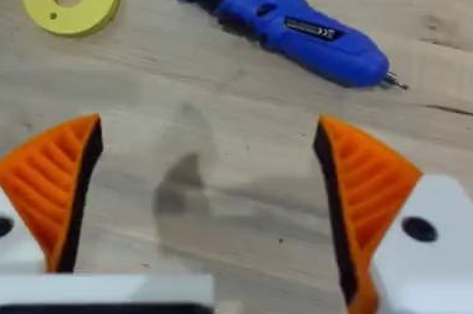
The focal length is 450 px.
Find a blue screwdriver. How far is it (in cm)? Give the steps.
Position in the image: (257, 10)
Opposite edges: (280, 53), (305, 1)
Size in the image = sqrt((305 - 280)**2 + (53 - 1)**2) = 58 px
Physical size ~ 5.1 cm
Distance = focal length * physical size / size in the image = 450 * 5.1 / 58 = 39.6 cm
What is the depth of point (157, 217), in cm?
40.3
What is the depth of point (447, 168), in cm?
40.1
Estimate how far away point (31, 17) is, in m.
0.439
